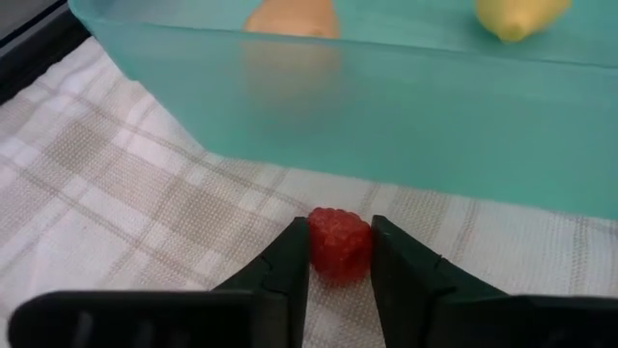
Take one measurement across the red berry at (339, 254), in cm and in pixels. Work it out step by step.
True span ~ 2.5 cm
Endpoints: (339, 209), (339, 286)
Apparent span = 286 - 209 = 77 px
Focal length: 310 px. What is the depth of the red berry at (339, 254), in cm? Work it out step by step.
Distance from the camera = focal length * true span / apparent span = 310 * 2.5 / 77 = 10.1 cm
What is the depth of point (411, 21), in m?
0.17
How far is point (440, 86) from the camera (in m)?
0.07
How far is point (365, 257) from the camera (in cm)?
9.8
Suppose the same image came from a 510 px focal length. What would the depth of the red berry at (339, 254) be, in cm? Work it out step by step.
Distance from the camera = focal length * true span / apparent span = 510 * 2.5 / 77 = 16.6 cm
